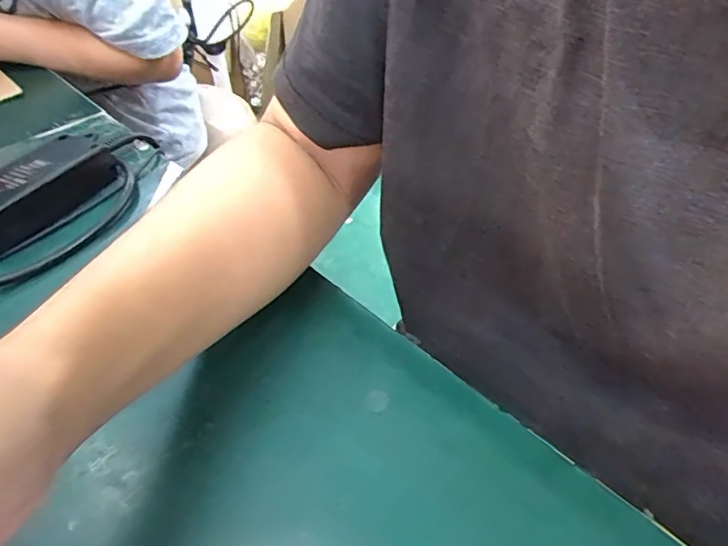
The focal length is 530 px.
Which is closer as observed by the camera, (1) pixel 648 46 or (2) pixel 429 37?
(1) pixel 648 46

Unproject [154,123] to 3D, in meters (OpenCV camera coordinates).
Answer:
(-0.317, -0.227, 0.792)

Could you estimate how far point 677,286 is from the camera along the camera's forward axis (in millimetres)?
199

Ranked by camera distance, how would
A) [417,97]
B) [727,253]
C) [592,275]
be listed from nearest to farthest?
[727,253], [592,275], [417,97]

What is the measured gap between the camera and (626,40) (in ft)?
0.56

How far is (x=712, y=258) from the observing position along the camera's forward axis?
188 millimetres

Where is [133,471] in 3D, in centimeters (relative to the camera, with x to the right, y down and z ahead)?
(-11.1, 9.6, 25.2)

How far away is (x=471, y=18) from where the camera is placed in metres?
0.23

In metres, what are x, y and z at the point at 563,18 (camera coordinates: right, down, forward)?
(0.073, -0.093, 0.196)

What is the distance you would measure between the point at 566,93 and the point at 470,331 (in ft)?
0.49

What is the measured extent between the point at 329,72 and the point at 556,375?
20.1cm

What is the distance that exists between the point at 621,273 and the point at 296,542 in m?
0.18

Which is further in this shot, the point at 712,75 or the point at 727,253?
the point at 727,253

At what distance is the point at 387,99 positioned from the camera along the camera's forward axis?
0.27m

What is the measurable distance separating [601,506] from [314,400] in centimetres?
14.1

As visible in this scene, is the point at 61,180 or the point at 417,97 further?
the point at 61,180

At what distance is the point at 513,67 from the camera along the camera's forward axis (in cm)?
22.3

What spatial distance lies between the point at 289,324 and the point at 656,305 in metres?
0.19

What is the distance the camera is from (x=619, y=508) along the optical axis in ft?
0.76

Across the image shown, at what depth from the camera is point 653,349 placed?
0.699ft

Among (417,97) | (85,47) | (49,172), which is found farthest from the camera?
(85,47)

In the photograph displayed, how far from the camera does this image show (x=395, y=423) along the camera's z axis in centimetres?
26.5

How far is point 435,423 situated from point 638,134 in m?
0.16
